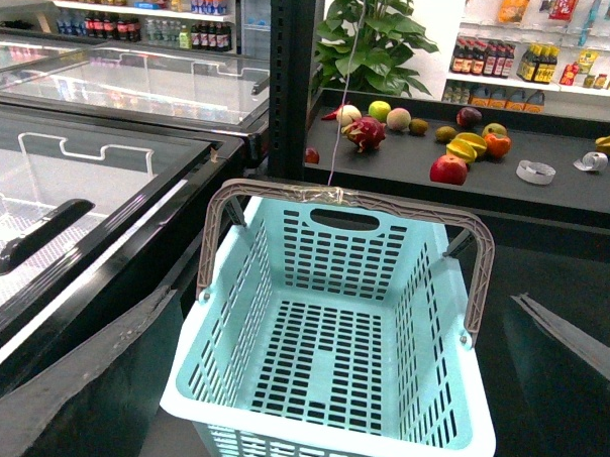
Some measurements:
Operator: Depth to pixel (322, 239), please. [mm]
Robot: It's 663 millimeters away.
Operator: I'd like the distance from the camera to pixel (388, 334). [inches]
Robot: It's 25.9 inches away.
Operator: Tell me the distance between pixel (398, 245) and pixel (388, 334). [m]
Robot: I get 0.147 meters.
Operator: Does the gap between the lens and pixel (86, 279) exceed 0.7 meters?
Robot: no
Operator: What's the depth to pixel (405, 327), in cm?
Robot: Looks like 59.8 centimeters.
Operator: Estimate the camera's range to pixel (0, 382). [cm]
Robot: 37.1 centimeters, roughly.
